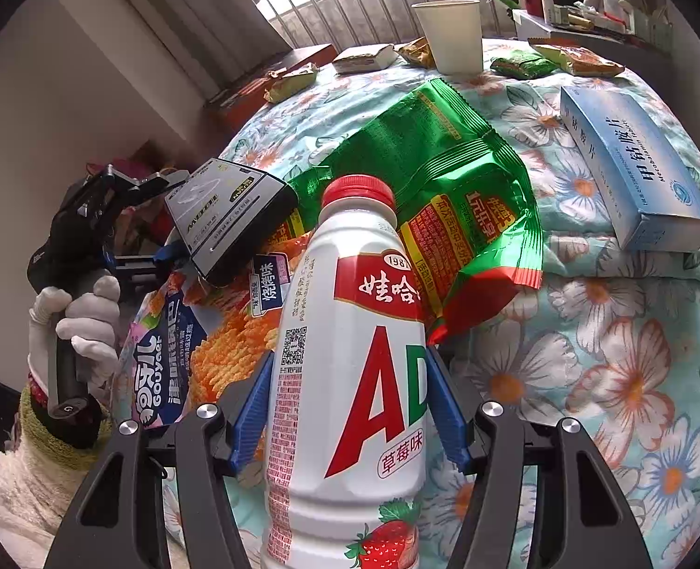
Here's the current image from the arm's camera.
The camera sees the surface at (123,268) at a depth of 9 inches.
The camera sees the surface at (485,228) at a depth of 5 inches.
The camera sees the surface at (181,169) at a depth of 43 inches.
